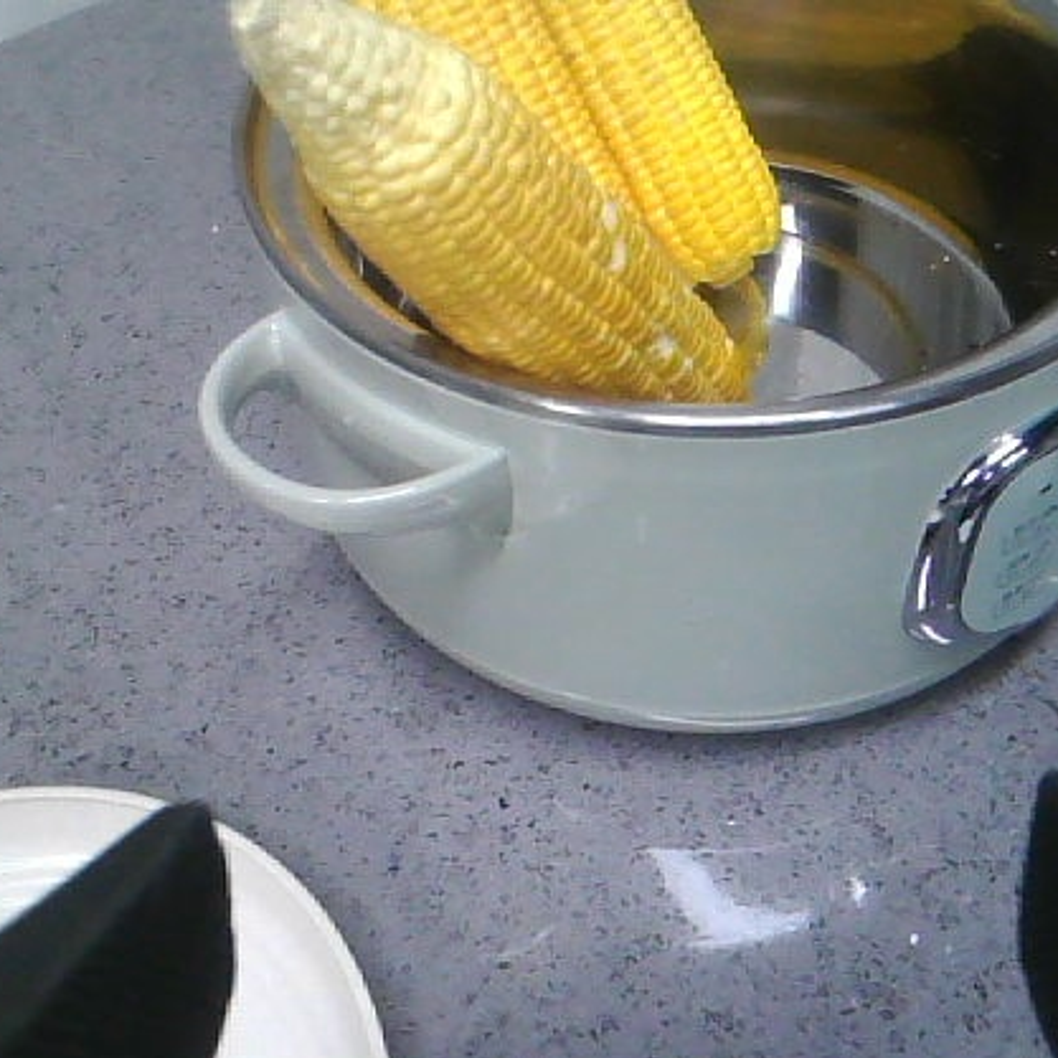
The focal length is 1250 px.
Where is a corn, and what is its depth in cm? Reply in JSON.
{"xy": [430, 163], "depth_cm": 21.9}
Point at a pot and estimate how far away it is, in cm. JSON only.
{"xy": [795, 556], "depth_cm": 27.0}
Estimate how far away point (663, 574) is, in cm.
27.5
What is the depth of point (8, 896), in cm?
31.3
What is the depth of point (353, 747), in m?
0.353
